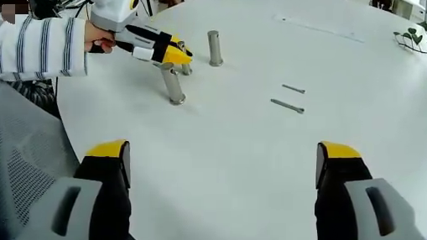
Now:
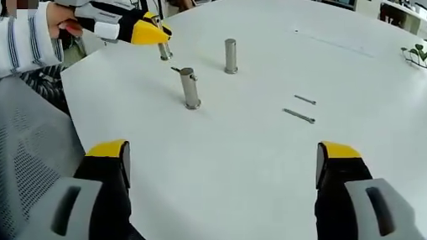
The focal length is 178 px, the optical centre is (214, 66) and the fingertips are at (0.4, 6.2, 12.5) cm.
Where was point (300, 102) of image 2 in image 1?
[289, 92]
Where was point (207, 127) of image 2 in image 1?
[195, 122]
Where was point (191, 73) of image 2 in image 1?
[172, 67]
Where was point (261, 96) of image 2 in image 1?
[247, 87]
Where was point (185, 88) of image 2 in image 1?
[168, 83]
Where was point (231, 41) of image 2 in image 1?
[213, 33]
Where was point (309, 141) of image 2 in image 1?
[299, 131]
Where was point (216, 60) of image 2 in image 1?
[200, 52]
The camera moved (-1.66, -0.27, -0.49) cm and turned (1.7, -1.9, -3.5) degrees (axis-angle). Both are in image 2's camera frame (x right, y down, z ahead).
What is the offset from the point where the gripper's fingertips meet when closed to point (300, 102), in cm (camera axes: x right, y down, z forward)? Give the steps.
Match in image 1: (289, 92)
Lens distortion: too large to triangulate
Estimated depth ≈ 25.7 cm
Right of the camera ≈ 13.8 cm
Down from the camera ≈ 5.9 cm
From the fingertips = (right, down, depth) − fingertips = (13.8, 5.9, 25.7) − (0.4, 6.2, 12.5) = (13.4, -0.3, 13.2) cm
Would the fingertips close on that exact spot? no
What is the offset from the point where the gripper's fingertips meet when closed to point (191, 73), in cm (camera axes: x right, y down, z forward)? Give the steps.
Match in image 1: (172, 67)
Lens distortion: too large to triangulate
Estimated depth ≈ 23.6 cm
Right of the camera = (x − centre x) × depth ÷ focal length = (191 − 214) × 23.6 ÷ 178 = -3.0 cm
Down from the camera = (y − centre y) × depth ÷ focal length = (73 − 66) × 23.6 ÷ 178 = 0.9 cm
From the fingertips = (right, down, depth) − fingertips = (-3.0, 0.9, 23.6) − (0.4, 6.2, 12.5) = (-3.4, -5.3, 11.1) cm
Would the fingertips close on that exact spot? no
